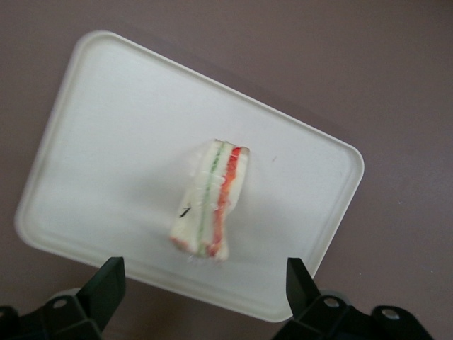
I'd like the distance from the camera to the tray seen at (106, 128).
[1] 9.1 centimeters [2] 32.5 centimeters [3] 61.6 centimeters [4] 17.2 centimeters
[2] 32.5 centimeters
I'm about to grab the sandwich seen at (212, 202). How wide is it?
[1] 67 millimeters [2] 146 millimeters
[1] 67 millimeters
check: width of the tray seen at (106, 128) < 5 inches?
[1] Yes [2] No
[2] No
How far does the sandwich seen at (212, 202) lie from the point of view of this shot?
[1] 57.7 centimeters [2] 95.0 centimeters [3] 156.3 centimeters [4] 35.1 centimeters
[4] 35.1 centimeters
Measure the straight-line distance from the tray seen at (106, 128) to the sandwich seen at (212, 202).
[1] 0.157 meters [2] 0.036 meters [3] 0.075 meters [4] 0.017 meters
[1] 0.157 meters
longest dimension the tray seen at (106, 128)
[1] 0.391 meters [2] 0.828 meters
[1] 0.391 meters
